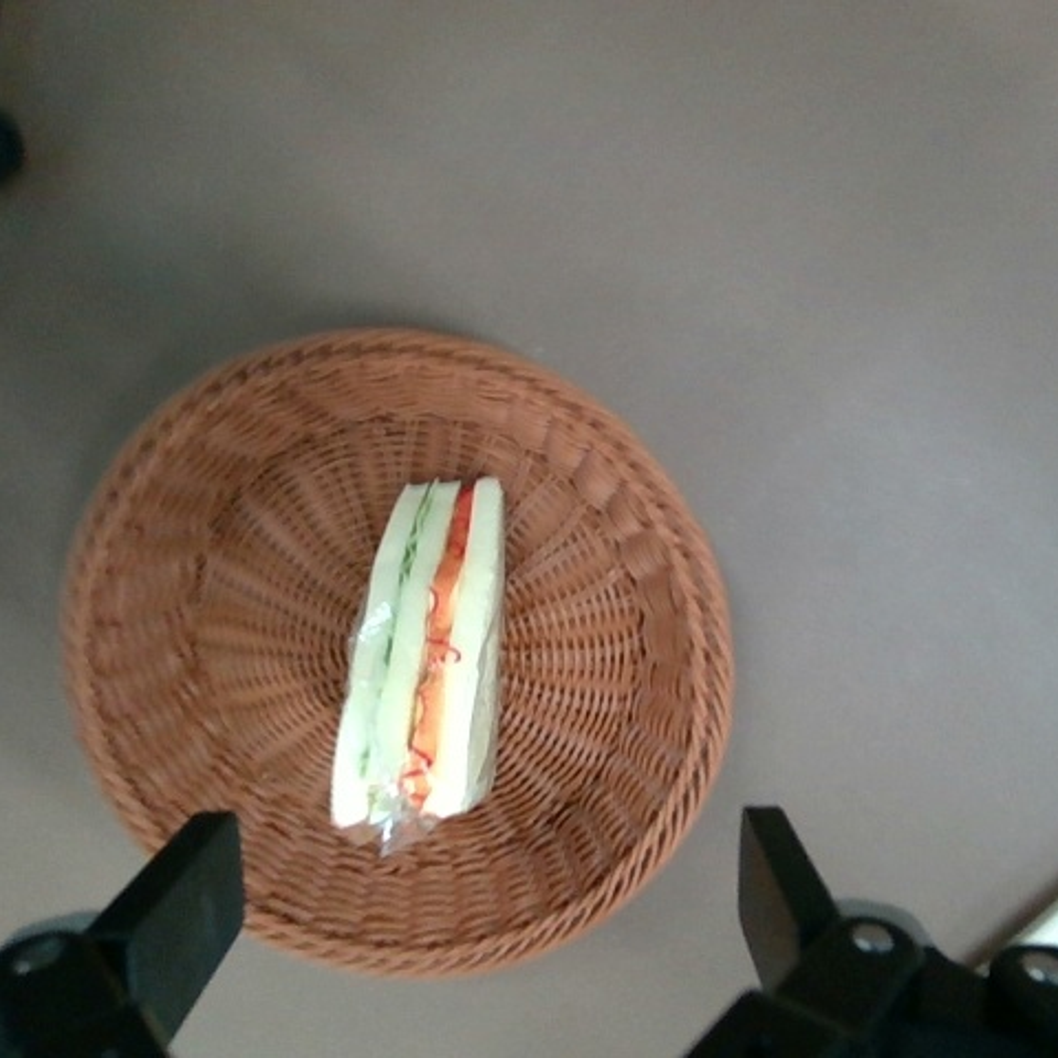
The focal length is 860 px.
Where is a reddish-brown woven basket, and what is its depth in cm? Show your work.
Location: (234, 523)
Opposite edges: (134, 437), (666, 859)
Apparent span = sqrt((666 - 134)^2 + (859 - 437)^2) = 679 px
Real span ≈ 28.9 cm
Distance = focal length * real span / apparent span = 860 * 28.9 / 679 = 36.6 cm
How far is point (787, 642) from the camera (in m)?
0.418
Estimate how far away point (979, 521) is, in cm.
40.5
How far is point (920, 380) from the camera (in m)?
0.394
